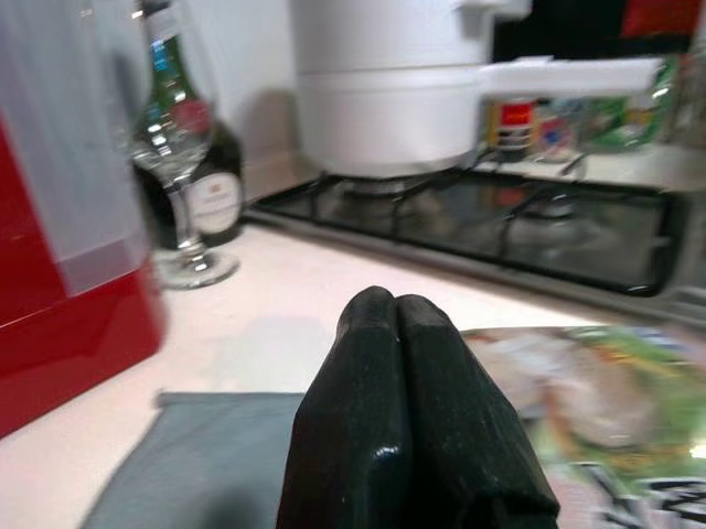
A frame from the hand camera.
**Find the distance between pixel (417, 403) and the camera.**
0.063m.

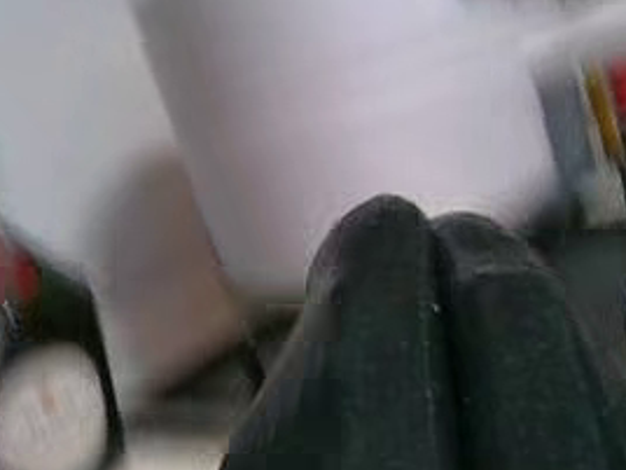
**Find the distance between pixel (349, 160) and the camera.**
0.440m.

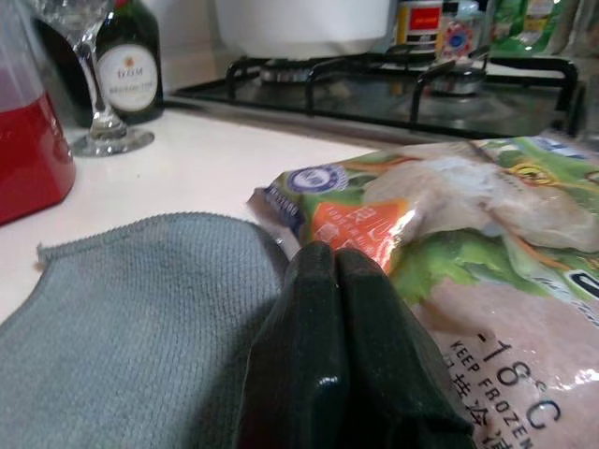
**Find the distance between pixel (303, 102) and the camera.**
0.371m.

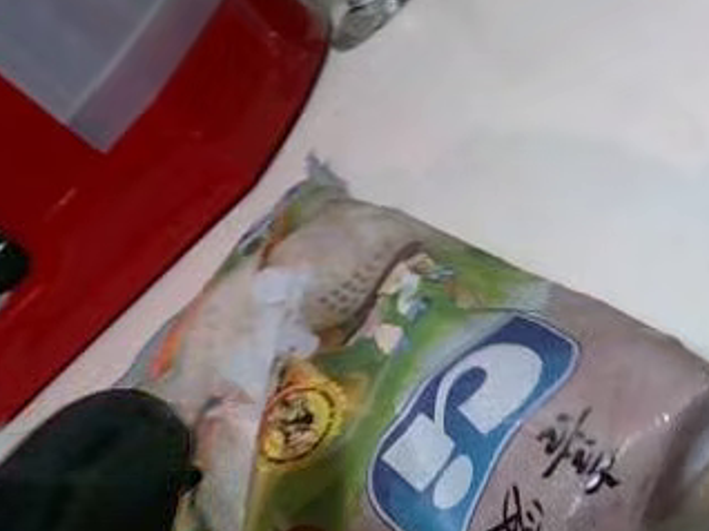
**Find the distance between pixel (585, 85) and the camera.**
0.220m.

